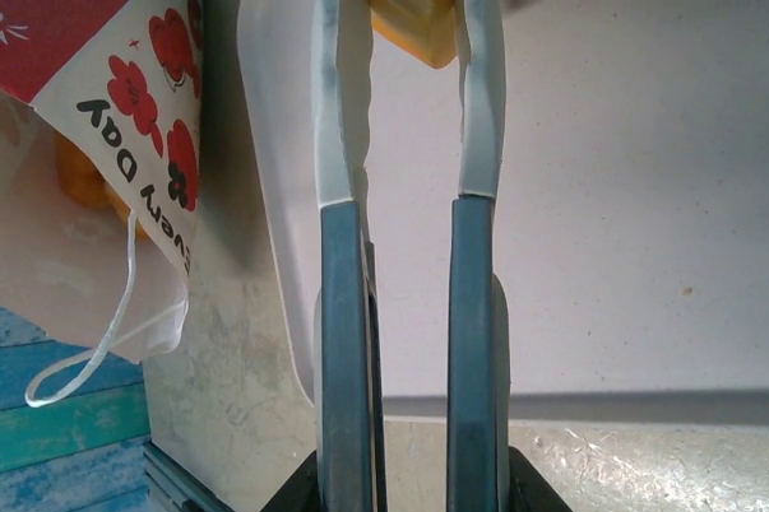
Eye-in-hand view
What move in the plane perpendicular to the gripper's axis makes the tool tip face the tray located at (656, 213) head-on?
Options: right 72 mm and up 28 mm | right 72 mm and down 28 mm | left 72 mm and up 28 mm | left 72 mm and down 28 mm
right 72 mm and up 28 mm
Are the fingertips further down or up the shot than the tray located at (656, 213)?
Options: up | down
down
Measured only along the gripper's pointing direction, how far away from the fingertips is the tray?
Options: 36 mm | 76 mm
76 mm
